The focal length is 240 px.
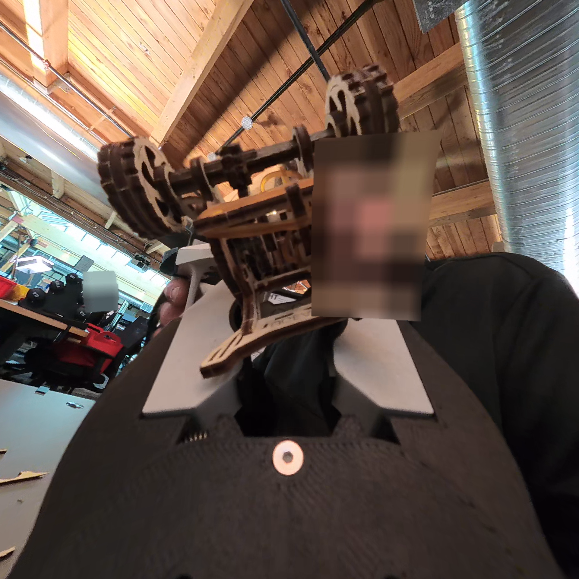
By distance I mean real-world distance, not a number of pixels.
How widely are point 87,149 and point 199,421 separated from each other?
432.1 cm

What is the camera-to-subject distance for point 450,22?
5.465 ft

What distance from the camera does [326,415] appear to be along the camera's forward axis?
32.3 centimetres

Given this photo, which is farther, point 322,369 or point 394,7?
point 394,7

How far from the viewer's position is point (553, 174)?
4.872ft

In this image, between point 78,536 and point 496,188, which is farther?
point 496,188

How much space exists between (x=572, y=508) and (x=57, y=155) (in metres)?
4.950

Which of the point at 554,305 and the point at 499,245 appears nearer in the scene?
the point at 554,305

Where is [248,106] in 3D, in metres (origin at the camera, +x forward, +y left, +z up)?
(2.669, 0.452, 2.009)

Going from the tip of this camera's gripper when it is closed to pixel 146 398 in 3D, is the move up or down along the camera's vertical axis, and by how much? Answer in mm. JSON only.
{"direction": "down", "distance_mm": 44}

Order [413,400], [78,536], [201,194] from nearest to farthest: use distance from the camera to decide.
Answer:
[78,536] → [413,400] → [201,194]

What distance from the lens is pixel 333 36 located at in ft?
6.107

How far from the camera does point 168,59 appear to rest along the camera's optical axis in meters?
2.536

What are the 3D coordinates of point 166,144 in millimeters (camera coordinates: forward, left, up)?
(3526, 1784, 2108)

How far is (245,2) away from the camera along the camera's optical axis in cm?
170.5

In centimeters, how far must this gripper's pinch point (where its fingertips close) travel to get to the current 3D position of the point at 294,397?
27.6

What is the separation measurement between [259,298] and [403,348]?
0.173ft

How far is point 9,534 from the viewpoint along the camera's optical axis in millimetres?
222

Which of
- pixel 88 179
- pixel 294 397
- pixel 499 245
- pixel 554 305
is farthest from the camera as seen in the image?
pixel 88 179

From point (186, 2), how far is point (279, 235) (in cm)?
326.0

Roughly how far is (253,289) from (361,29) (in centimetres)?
272.1

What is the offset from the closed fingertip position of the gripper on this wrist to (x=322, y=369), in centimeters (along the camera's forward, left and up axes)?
(22.0, -5.1, -13.8)

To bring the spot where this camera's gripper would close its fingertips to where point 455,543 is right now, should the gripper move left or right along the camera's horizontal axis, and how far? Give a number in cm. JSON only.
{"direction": "right", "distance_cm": 2.7}

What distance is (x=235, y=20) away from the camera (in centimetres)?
181.5

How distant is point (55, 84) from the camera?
10.034 ft

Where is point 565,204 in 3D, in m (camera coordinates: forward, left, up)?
(1.602, -1.820, 0.562)
